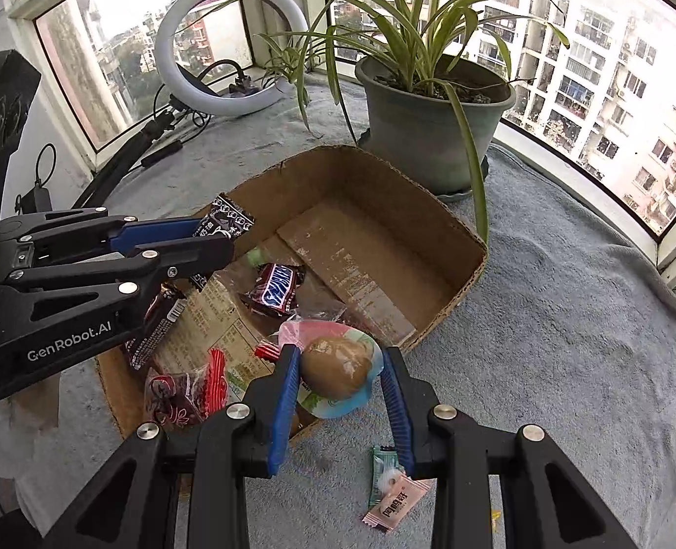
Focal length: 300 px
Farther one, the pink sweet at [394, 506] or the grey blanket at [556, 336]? The grey blanket.
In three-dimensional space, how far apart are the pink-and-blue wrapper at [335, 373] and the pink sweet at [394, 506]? About 12.6 cm.
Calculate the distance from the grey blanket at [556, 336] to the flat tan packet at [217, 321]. About 26.7 cm.
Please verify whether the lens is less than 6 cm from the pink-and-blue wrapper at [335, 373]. No.
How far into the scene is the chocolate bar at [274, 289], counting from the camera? About 19.5 cm.
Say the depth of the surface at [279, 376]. About 9.5 cm.
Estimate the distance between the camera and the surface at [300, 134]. About 37.0 cm.
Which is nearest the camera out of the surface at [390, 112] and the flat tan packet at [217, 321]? The flat tan packet at [217, 321].
